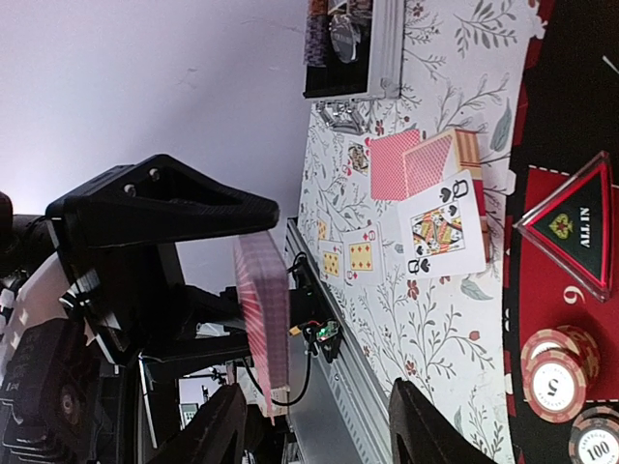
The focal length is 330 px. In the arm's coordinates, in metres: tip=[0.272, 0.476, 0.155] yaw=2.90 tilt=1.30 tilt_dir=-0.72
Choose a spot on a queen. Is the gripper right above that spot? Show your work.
Queen: pixel (440, 232)
Where the gripper would land: (315, 399)
Error right in the image ~ -0.088 m (measured parallel to the ground, though from here the point appears right of the landing spot)
Error up in the image ~ 0.051 m
Image right, in the arm's axes = (cos(yaw), sin(yaw)) = (cos(2.90), sin(2.90)) = (-0.971, 0.239)
Image up, in the arm's axes = (-sin(yaw), cos(yaw)) = (-0.239, -0.971)
Move = error right * image right + error up * image up = -0.088 * (-0.971, 0.239) + 0.051 * (-0.239, -0.971) = (0.073, -0.071) m
Target = tip + move = (0.272, 0.476) + (0.073, -0.071) = (0.345, 0.405) m
Length of the move = sqrt(0.073**2 + (-0.071)**2) = 0.102 m
Lined up (within 0.02 m)? 0.102 >= 0.02, so no
